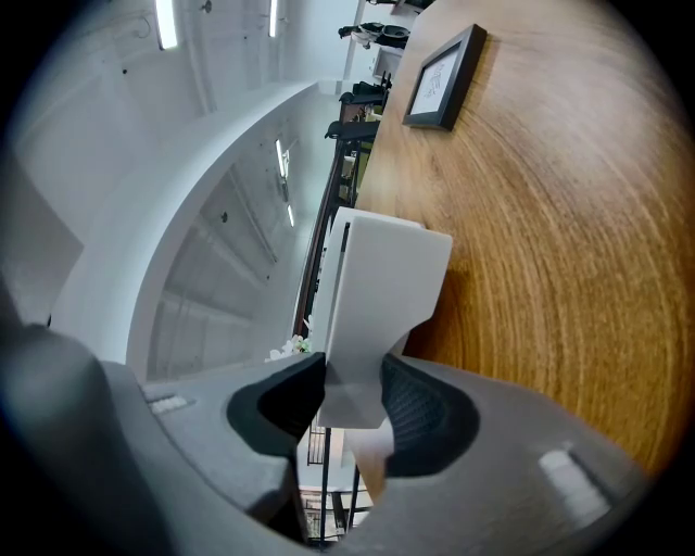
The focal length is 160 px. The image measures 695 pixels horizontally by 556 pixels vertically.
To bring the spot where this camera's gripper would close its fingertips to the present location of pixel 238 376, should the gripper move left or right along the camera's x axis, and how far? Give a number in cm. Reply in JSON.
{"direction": "left", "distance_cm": 4.6}

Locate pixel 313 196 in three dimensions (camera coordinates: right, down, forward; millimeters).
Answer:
(-1260, -2634, 5161)

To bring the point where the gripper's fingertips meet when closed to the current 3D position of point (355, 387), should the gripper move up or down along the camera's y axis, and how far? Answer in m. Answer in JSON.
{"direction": "down", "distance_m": 0.032}

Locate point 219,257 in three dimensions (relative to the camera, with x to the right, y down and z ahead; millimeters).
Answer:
(-2679, -324, 2828)

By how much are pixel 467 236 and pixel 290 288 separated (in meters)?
5.07

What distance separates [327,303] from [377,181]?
404 millimetres

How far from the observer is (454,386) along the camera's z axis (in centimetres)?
5.8

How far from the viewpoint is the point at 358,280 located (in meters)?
0.10

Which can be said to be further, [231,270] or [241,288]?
[241,288]

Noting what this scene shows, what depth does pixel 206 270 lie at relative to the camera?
248.1 centimetres

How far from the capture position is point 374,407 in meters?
0.11

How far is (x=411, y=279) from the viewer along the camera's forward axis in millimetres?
101

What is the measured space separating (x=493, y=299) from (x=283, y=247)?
5613 millimetres

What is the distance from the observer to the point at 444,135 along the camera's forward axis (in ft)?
0.40

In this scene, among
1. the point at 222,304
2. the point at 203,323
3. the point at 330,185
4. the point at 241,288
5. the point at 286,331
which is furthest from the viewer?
the point at 286,331

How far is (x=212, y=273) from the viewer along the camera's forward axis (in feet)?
8.66

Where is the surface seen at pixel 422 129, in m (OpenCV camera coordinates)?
(0.097, -0.193, 0.166)

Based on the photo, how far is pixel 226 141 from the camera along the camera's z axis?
1314 millimetres

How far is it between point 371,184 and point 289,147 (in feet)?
19.15

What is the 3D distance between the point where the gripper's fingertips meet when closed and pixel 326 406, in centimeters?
5.5

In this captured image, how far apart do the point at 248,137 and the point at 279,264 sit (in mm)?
3848

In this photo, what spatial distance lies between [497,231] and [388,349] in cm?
9.9

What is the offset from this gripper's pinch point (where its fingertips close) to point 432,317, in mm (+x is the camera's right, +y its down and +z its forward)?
(72, -18, 13)

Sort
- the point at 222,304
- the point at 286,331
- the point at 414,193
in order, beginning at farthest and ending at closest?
the point at 286,331
the point at 222,304
the point at 414,193

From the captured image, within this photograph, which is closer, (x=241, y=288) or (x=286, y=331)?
(x=241, y=288)

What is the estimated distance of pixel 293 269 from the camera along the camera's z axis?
193.94 inches

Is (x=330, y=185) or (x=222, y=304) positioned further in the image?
(x=222, y=304)
